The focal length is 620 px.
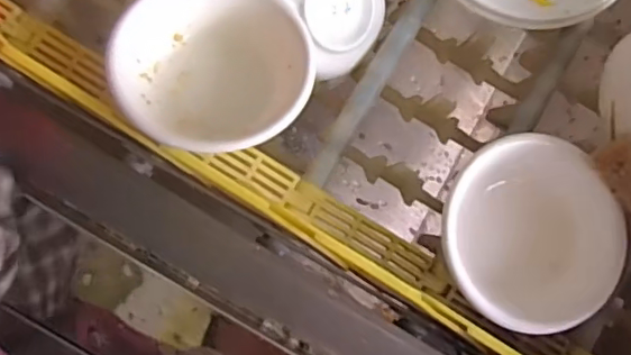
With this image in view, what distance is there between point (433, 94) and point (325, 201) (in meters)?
0.15

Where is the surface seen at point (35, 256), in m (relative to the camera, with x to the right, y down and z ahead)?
(-0.153, 0.043, 0.349)

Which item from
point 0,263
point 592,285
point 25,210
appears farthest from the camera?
point 592,285

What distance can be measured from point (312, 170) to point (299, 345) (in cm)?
10.9

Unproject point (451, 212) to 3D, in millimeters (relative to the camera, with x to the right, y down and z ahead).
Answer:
(80, 21, 362)

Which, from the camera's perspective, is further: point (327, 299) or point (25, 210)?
point (327, 299)

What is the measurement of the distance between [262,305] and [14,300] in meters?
0.13

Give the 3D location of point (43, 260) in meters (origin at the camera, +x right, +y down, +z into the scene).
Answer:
(-0.150, 0.045, 0.351)

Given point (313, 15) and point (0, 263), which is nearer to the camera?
point (0, 263)

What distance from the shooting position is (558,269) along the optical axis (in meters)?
0.38

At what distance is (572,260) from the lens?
38.4 cm

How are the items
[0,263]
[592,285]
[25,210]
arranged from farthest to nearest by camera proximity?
1. [592,285]
2. [25,210]
3. [0,263]

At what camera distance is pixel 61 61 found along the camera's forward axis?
39.5 cm

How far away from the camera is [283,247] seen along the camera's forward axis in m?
0.39

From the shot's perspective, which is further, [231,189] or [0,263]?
[231,189]

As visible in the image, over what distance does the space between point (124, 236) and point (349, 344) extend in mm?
150

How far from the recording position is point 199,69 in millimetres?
393

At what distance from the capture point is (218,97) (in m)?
0.39

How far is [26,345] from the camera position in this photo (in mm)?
346

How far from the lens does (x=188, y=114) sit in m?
0.38

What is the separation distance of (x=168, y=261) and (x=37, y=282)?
0.07 meters

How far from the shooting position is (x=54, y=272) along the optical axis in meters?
0.36

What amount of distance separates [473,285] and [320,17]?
0.620 ft
